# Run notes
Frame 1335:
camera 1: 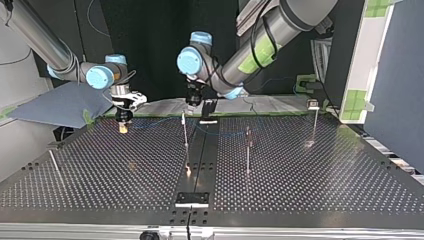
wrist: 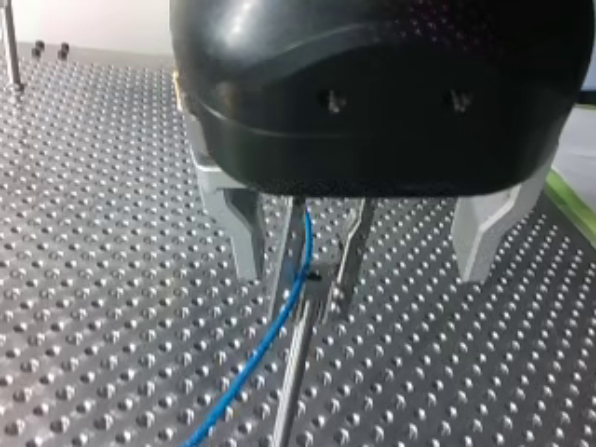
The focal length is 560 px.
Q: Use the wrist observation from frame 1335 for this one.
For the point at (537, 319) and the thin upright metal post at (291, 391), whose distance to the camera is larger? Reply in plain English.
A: The point at (537, 319) is the more distant one.
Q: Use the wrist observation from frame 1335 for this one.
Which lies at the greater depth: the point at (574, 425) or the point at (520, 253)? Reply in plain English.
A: The farther one is the point at (520, 253).
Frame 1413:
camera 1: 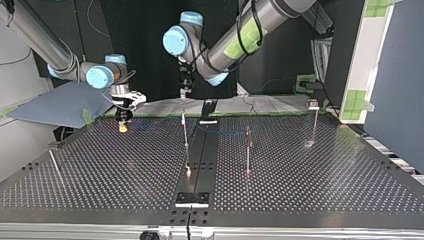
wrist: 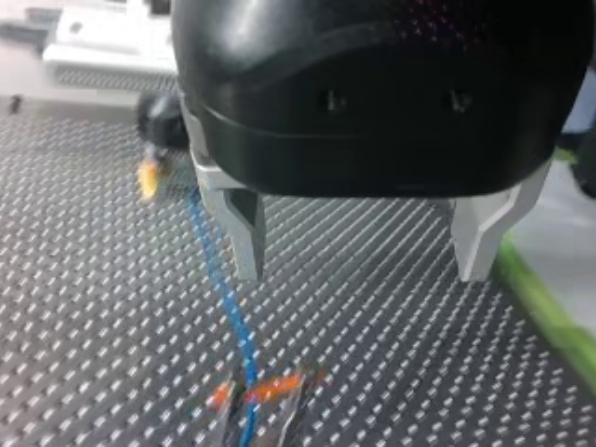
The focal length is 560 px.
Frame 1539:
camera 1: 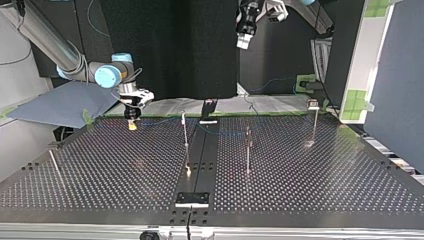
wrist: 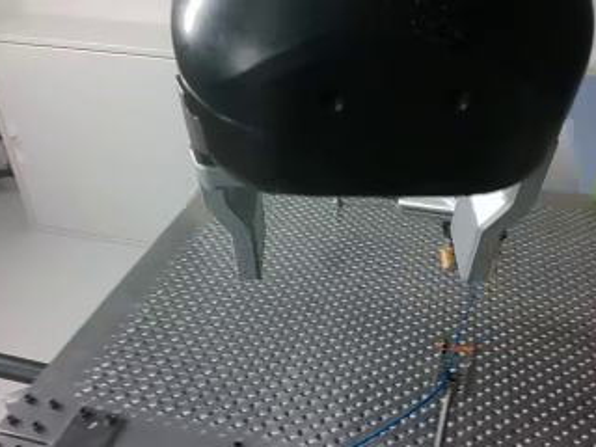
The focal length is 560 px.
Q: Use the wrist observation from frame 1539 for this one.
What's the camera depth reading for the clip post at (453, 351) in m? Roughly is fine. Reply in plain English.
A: The depth is 0.69 meters.
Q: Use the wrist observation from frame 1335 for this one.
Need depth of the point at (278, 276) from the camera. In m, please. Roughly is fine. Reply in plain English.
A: 0.20 meters.
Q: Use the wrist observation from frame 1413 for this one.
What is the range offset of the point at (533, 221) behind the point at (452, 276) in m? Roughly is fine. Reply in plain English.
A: Looks like 0.15 meters.
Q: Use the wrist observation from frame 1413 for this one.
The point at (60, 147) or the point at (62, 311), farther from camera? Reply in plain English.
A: Farther: the point at (60, 147)
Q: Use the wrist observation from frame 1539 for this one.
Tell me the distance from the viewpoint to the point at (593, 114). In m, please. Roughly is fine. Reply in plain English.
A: 1.21 meters from the camera.
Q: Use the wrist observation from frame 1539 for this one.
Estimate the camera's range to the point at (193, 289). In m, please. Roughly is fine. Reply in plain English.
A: It's about 0.80 meters away.
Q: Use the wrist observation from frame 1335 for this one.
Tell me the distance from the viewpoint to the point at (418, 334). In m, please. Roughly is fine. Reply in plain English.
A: About 0.38 meters from the camera.
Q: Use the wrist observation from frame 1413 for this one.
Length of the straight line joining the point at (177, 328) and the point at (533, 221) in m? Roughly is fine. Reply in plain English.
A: It's about 0.50 meters.
